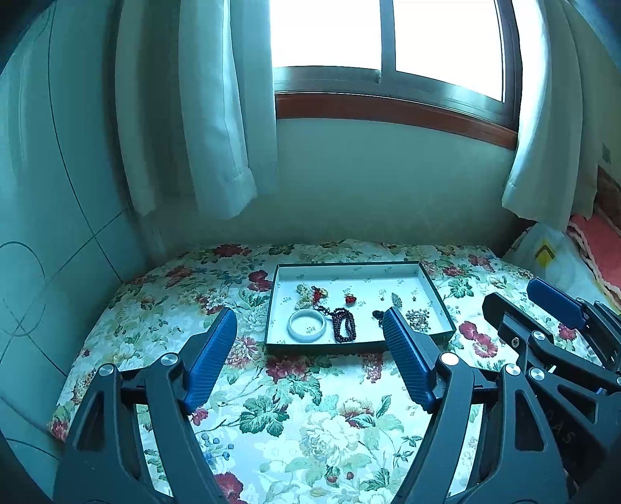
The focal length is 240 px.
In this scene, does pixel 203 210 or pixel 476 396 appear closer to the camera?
pixel 476 396

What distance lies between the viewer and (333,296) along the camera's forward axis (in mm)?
481

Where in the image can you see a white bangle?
(306, 326)

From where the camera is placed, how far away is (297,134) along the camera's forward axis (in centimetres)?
58.1

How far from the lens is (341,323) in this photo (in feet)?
1.36

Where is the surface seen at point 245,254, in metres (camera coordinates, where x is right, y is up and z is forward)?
(-0.180, -0.013, 0.650)

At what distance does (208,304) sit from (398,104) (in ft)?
2.23

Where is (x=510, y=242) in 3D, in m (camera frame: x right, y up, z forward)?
(0.835, 0.031, 0.739)

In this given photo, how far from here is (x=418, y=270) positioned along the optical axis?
0.52 metres

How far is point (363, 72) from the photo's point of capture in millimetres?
581

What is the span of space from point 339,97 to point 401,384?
0.64 m

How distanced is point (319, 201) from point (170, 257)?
585mm

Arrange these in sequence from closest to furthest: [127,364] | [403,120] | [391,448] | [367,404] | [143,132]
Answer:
[391,448], [367,404], [127,364], [143,132], [403,120]

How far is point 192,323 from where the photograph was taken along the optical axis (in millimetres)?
415

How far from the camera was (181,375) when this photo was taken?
0.07 m

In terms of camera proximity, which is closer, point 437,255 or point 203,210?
point 203,210

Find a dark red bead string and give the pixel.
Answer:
(344,330)

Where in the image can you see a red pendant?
(350, 299)

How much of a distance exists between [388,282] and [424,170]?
1.205ft

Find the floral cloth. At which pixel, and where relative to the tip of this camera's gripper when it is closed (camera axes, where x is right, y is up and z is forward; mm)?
[311,419], offset (2, -200, 142)

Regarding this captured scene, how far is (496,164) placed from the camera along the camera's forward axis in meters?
0.59

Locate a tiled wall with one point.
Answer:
[47, 193]
